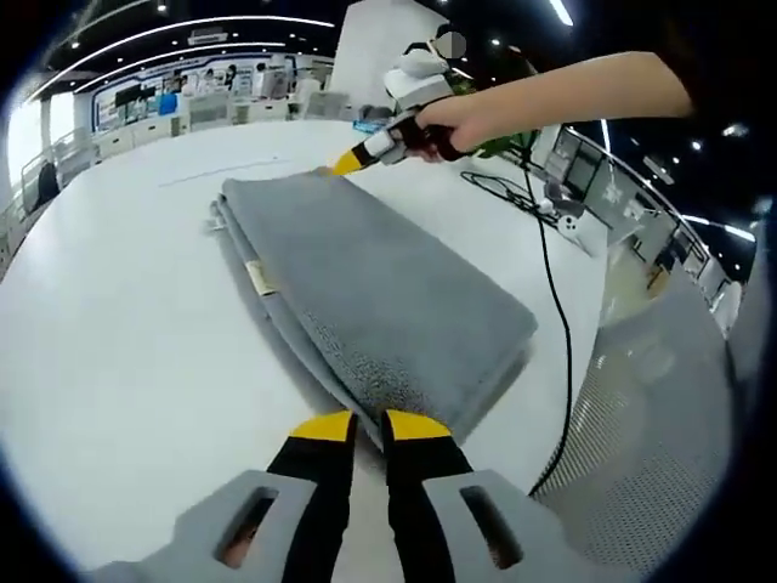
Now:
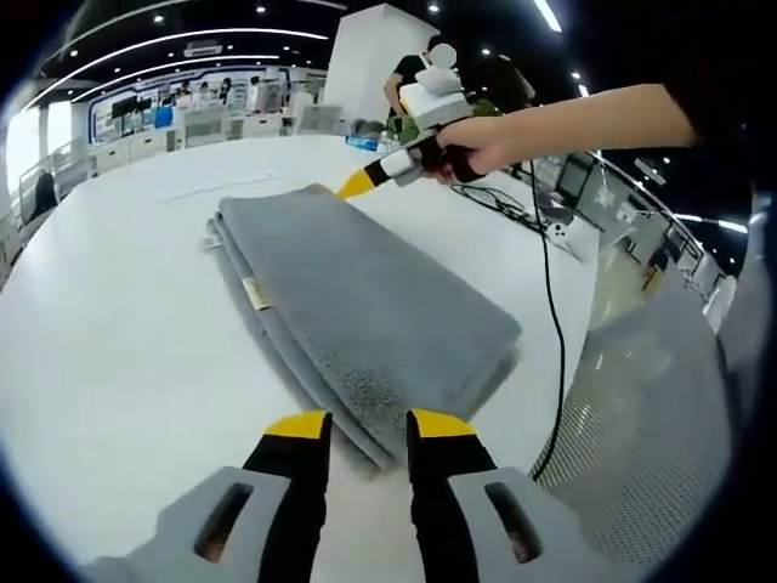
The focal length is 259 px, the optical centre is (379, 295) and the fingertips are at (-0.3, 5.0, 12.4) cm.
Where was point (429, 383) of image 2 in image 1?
[445, 376]
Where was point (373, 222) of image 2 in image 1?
[383, 208]
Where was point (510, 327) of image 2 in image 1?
[526, 319]
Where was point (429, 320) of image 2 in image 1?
[443, 309]
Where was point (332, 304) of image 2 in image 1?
[341, 289]
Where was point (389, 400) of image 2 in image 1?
[404, 395]
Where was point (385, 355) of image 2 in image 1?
[396, 344]
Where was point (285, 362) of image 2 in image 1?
[293, 350]
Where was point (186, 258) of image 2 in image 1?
[189, 240]
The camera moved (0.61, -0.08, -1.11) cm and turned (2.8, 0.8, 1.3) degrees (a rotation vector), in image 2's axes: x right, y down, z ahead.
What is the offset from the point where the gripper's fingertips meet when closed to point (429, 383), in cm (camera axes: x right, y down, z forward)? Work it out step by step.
In image 1: (445, 376)
Lens distortion: small
With the camera's turn undone = (445, 376) rotated by (-2.8, -0.8, -1.3) degrees = (444, 388)
Disparity in x = 444 − 429 = 15 px
Pixels from centre = 444 − 379 = 65 px
Depth = (focal length × move right − pixels from centre × move ahead) ÷ disparity = (259 × 0.61 − 65 × (-1.11)) ÷ 15 = (157.99 − (-72.15)) ÷ 15 = 230.14 ÷ 15 = 15.3 cm
Right of the camera ≈ 3.1 cm
Down from the camera ≈ 5.5 cm
Offset = (right, down, depth) − fingertips = (3.1, 5.5, 15.3) − (-0.3, 5.0, 12.4) = (3.4, 0.5, 2.9) cm
Between the fingers? no
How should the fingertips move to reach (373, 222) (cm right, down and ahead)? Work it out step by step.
In image 1: (383, 208)
Lens distortion: small
With the camera's turn undone = (383, 208) rotated by (-2.8, -0.8, -1.3) degrees = (378, 222)
Disparity in x = 378 − 373 = 5 px, too small to triangulate
Depth ≈ 31.0 cm
Right of the camera ≈ -0.8 cm
Down from the camera ≈ -9.0 cm
Offset = (right, down, depth) − fingertips = (-0.8, -9.0, 31.0) − (-0.3, 5.0, 12.4) = (-0.5, -14.0, 18.6) cm
Between the fingers? no
